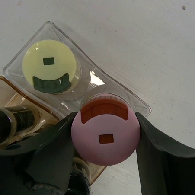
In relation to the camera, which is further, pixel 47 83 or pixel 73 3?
pixel 73 3

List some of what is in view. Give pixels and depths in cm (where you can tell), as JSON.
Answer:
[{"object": "clear bin", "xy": [144, 108]}, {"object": "pink-capped condiment bottle", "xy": [106, 134], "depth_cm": 11.5}, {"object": "yellow-green-capped bottle", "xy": [51, 68], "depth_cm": 15.1}]

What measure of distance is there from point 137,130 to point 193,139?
0.202 m

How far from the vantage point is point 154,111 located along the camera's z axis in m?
0.262

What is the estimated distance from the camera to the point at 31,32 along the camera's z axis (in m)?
0.258

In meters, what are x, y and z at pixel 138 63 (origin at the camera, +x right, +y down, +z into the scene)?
(0.065, -0.053, 0.261)

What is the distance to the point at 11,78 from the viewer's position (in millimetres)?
198

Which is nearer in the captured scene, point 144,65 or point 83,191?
point 83,191

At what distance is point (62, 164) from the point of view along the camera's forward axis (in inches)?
4.15

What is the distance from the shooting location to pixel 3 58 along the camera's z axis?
10.20 inches

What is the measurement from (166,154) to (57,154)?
6.0cm

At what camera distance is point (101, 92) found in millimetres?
135

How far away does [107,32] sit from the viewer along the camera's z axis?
10.21 inches

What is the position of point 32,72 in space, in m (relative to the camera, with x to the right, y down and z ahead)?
(-0.055, -0.022, 0.151)

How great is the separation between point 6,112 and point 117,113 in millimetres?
121

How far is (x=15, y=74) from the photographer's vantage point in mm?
201

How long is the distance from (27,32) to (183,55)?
24.3 centimetres

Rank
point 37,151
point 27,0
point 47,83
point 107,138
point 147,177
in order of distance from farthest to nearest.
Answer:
point 27,0 → point 47,83 → point 107,138 → point 147,177 → point 37,151
